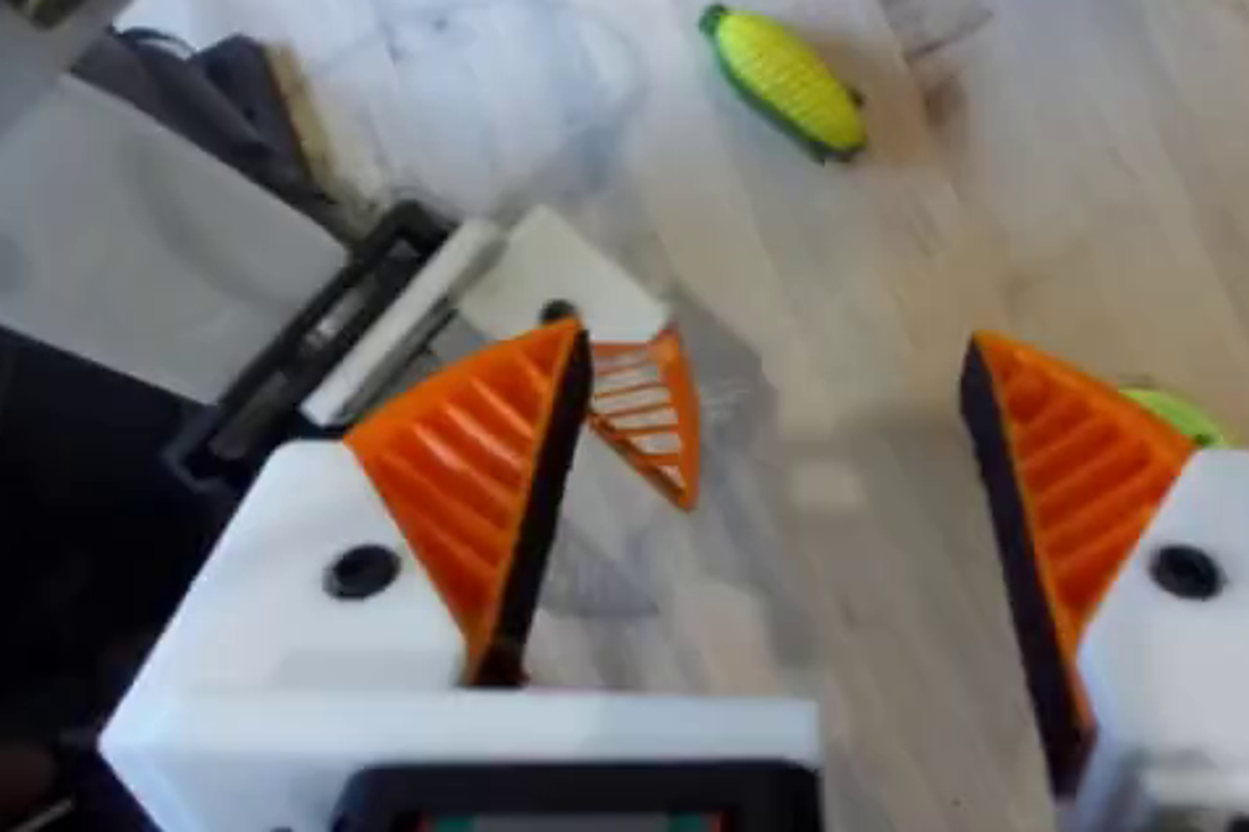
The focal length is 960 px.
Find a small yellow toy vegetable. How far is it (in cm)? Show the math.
Location: (778, 74)
Endpoints: (710, 7), (856, 153)
Apparent span = √((856 - 710)² + (153 - 7)²) = 206 px
Real span ≈ 9.7 cm
Distance = focal length × real span / apparent span = 960 × 9.7 / 206 = 45.2 cm
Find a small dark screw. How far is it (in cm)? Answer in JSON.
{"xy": [1187, 571], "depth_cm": 12.8}
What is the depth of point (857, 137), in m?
0.444
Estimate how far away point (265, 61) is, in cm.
49.6
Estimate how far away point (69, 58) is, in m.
0.200
